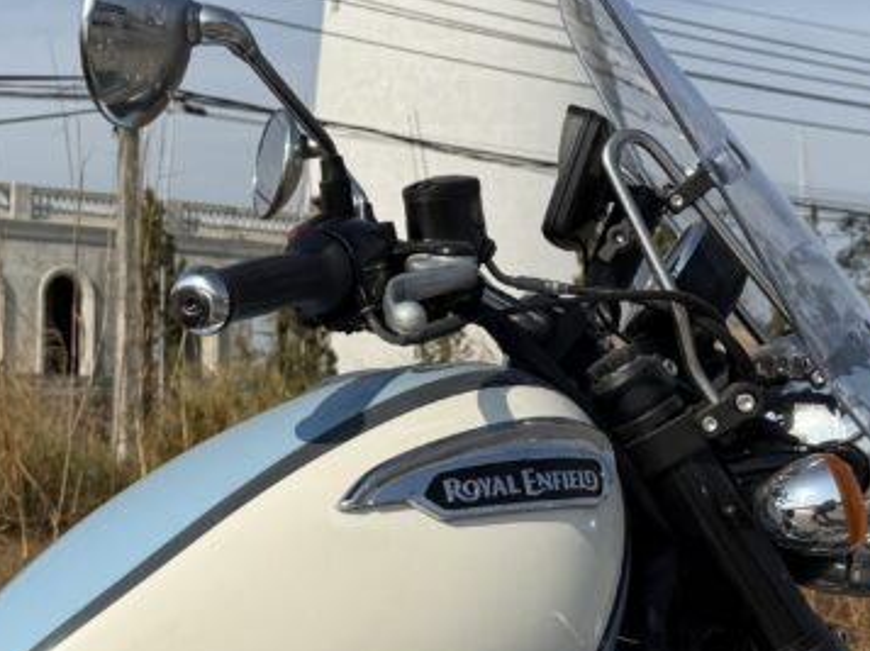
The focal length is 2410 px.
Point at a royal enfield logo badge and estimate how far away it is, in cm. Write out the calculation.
Location: (517, 483)
Edge pixels: (425, 493), (605, 476)
Size in pixels = sqrt((605 - 425)**2 + (493 - 476)**2) = 181 px
True size ~ 13.1 cm
Depth = focal length * true size / size in pixels = 2410 * 13.1 / 181 = 174.4 cm
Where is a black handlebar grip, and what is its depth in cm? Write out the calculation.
Location: (266, 286)
Edge pixels: (174, 305), (354, 269)
Size in pixels = sqrt((354 - 174)**2 + (305 - 269)**2) = 184 px
True size ~ 13.3 cm
Depth = focal length * true size / size in pixels = 2410 * 13.3 / 184 = 174.2 cm
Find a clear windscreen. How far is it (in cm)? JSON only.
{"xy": [763, 247], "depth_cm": 190.5}
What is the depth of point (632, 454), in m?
1.816
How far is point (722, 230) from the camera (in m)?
1.921
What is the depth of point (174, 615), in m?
1.658
